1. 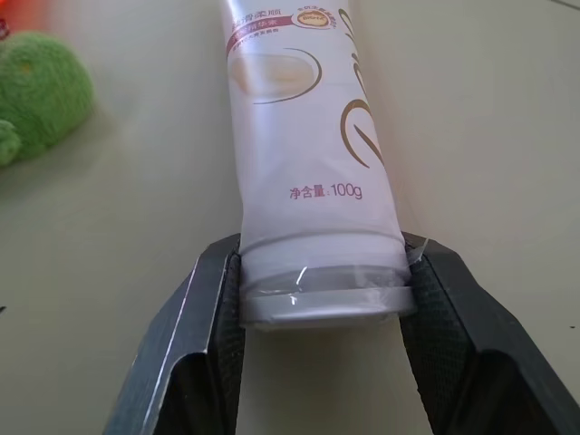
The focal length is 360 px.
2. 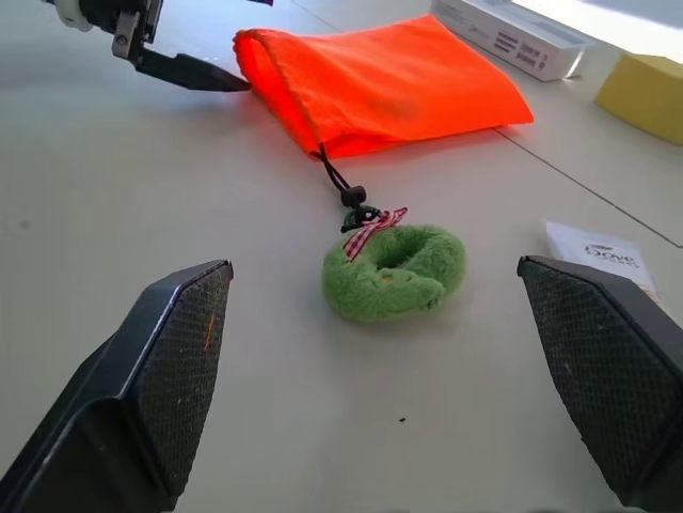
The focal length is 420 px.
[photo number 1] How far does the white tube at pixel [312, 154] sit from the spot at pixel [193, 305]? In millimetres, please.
approx. 45 mm
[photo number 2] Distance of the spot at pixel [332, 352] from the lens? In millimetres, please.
approx. 169 mm
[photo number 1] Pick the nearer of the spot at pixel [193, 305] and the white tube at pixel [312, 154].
the spot at pixel [193, 305]
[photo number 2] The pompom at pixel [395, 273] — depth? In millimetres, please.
approx. 177 mm
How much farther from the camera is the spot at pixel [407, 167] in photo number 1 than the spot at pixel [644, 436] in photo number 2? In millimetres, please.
55 mm
